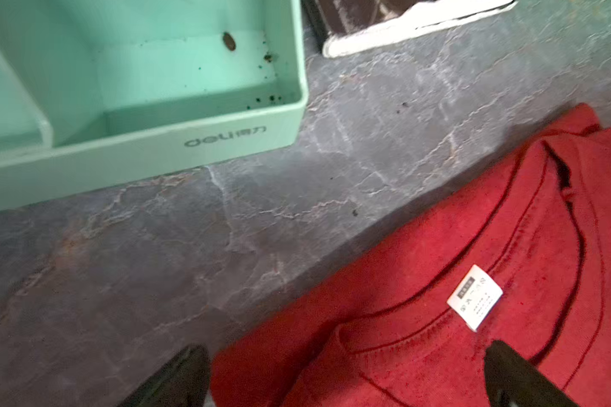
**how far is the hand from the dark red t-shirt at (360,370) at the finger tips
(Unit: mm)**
Approximately 42 mm.

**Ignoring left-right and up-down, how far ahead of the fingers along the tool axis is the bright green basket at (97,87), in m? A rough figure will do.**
Roughly 0.07 m ahead of the tips.

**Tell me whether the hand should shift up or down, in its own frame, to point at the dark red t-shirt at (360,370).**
For pointing at the dark red t-shirt at (360,370), the required vertical shift in the gripper's frame is down.

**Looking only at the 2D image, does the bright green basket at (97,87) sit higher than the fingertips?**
Yes.

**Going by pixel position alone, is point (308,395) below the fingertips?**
Yes.

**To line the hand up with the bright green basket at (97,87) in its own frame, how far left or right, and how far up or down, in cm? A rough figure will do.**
To line the gripper up with the bright green basket at (97,87) in its own frame, it should move 11 cm to the left and 7 cm up.

